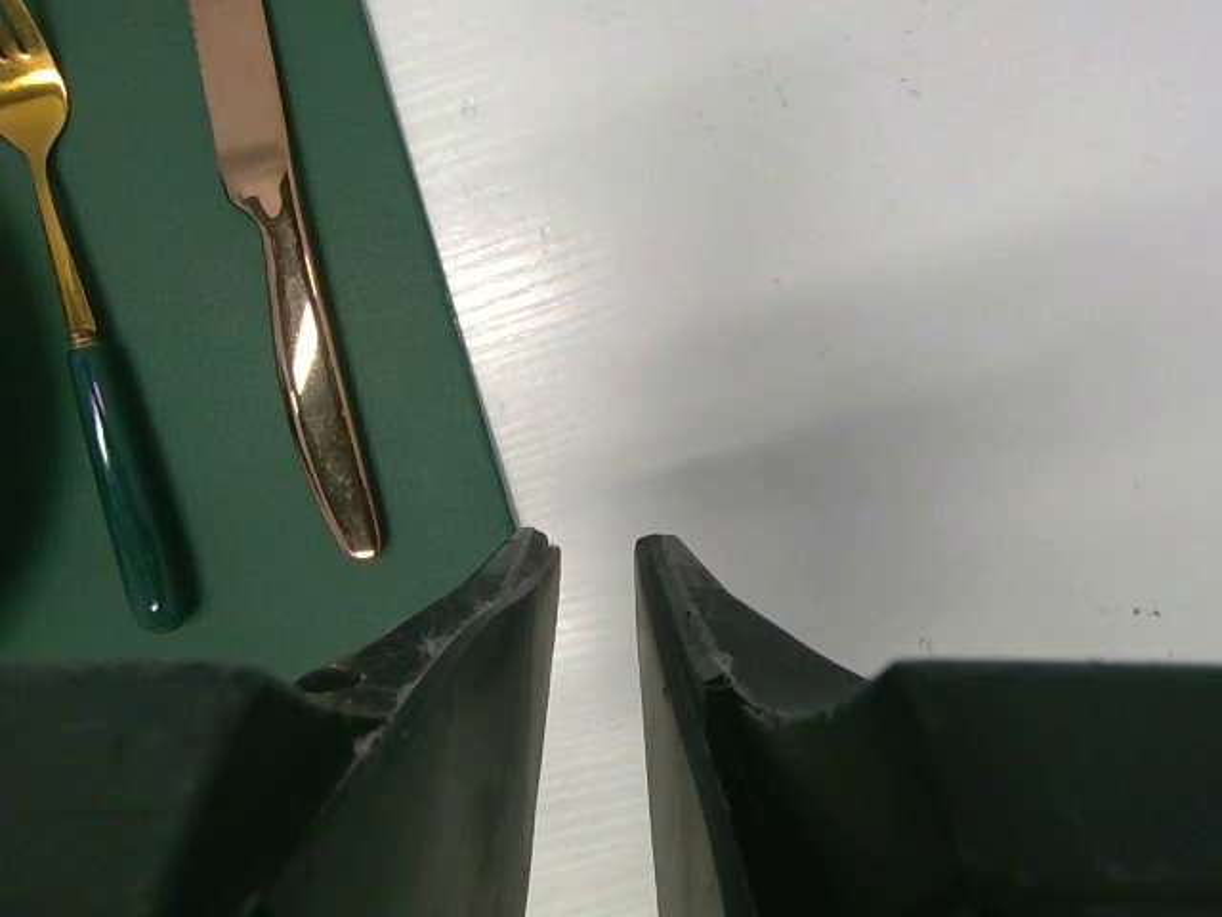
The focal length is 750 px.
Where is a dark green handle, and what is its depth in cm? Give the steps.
Position in the image: (117, 457)
Opposite edges: (86, 344), (164, 631)
Apparent span = √((164 − 86)² + (631 − 344)²) = 297 px
True span ≈ 8.1 cm
Distance from the camera = focal length × true span ÷ apparent span = 750 × 8.1 ÷ 297 = 20.5 cm
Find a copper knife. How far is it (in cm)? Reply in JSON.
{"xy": [270, 209], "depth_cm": 19.4}
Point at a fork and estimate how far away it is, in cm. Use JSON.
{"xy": [90, 383], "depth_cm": 19.8}
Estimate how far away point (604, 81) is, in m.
0.20
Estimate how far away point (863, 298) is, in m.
0.20
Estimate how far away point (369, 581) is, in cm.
21.4
